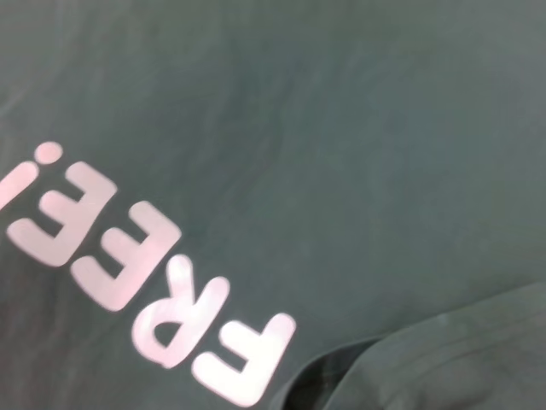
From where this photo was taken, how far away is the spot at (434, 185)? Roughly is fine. about 29 centimetres
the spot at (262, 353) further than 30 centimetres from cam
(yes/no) no
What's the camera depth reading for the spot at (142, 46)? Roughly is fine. about 32 centimetres
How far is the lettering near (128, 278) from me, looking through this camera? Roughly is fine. about 27 centimetres
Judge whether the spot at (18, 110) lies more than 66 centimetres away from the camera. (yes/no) no
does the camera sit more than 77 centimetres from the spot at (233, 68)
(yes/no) no
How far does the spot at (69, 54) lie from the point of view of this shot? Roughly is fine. about 32 centimetres
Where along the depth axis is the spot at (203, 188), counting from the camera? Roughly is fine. about 29 centimetres
